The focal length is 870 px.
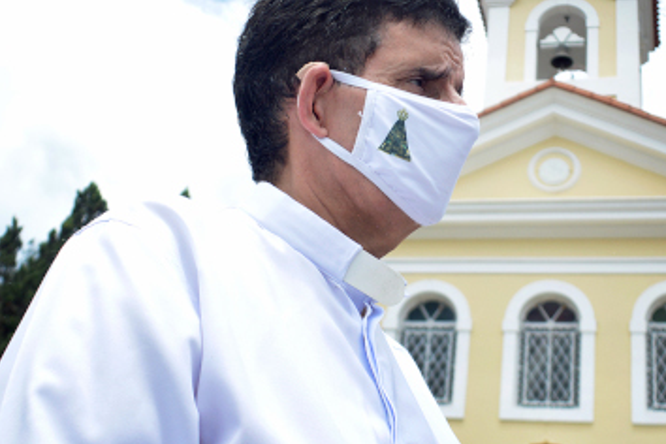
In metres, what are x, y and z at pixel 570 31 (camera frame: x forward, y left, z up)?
(14.20, -3.96, 3.18)

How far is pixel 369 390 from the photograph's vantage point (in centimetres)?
129

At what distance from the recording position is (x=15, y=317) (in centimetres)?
2529

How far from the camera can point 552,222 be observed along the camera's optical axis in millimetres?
11394

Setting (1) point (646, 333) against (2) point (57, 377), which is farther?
(1) point (646, 333)

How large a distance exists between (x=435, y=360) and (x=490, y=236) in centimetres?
184

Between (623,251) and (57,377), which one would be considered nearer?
(57,377)

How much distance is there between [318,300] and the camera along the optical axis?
4.41 ft

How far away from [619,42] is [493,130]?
292cm

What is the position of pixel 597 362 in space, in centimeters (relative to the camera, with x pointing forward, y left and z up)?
(1059, -325, -172)

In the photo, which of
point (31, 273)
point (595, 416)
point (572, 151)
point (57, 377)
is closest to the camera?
point (57, 377)

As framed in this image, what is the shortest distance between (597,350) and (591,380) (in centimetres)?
39

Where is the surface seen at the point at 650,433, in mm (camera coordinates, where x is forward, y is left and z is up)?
(10065, -3707, -2470)

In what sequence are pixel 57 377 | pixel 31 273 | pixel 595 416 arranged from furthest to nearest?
pixel 31 273 → pixel 595 416 → pixel 57 377

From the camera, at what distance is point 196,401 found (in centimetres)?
106

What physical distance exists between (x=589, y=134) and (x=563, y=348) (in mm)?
3178

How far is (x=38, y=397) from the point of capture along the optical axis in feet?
3.04

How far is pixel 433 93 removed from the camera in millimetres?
1796

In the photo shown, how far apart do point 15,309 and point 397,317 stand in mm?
16915

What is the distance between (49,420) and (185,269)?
0.29 metres

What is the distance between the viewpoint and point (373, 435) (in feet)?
3.96

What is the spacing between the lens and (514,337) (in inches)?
435
